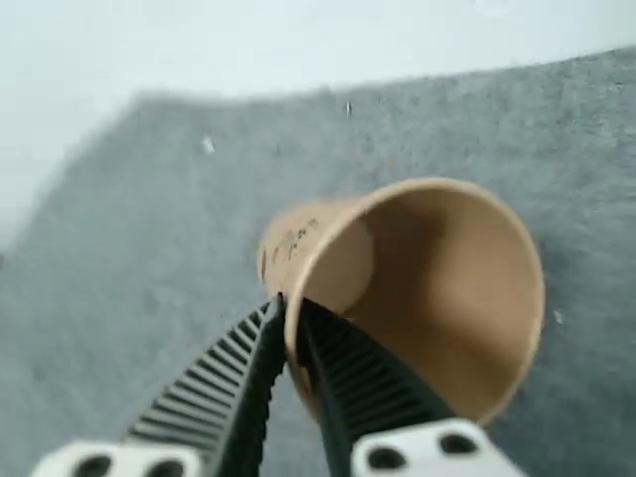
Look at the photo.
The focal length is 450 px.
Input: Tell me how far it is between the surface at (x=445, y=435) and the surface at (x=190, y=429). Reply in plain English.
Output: Straight-line distance, the surface at (x=445, y=435) to the surface at (x=190, y=429): 1.8 inches.
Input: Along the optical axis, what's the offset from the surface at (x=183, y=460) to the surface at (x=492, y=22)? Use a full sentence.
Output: The additional distance from the camera to the surface at (x=492, y=22), beyond the surface at (x=183, y=460), is 6.7 inches.
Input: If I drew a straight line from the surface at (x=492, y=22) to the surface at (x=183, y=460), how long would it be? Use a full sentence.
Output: The vector from the surface at (x=492, y=22) to the surface at (x=183, y=460) has a length of 10.0 inches.
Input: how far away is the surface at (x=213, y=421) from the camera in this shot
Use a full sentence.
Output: The z-distance from the camera to the surface at (x=213, y=421) is 3.3 inches.
